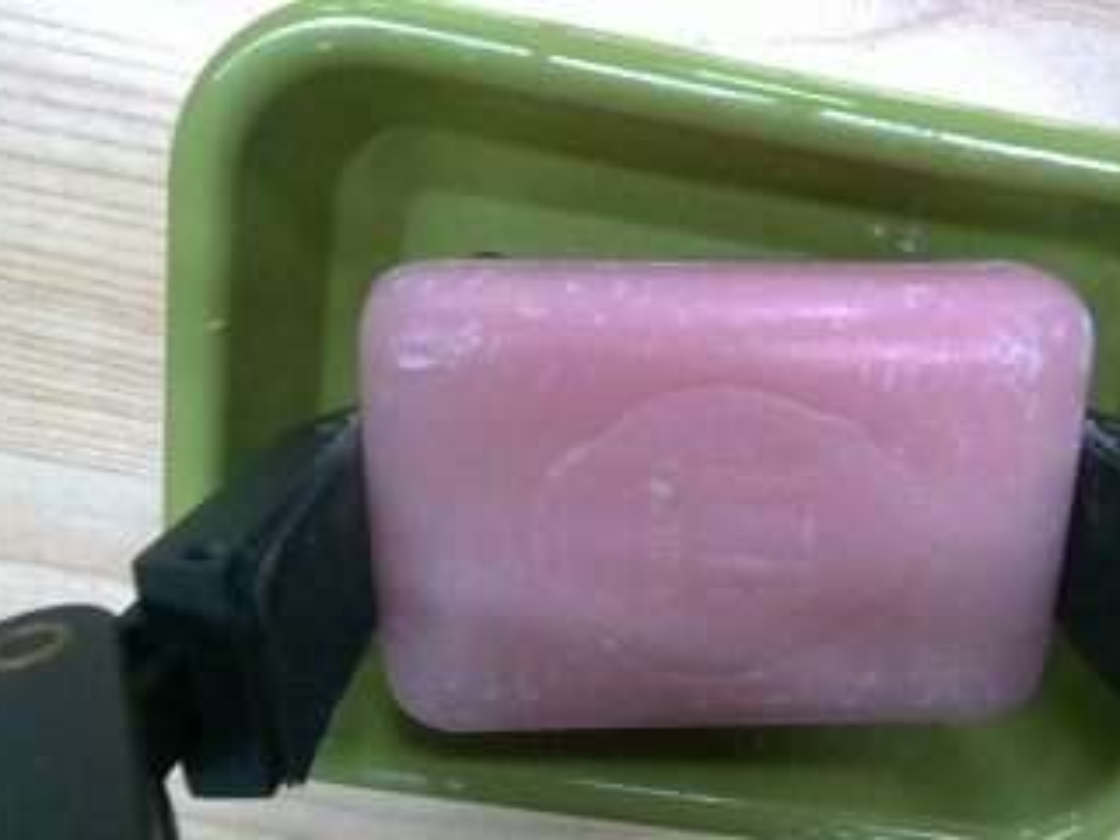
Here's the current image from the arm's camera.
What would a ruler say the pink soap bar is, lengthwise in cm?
6.9

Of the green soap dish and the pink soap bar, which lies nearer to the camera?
pink soap bar

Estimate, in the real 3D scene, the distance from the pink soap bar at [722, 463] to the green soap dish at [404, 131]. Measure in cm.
5.9

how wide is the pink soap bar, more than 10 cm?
Nope

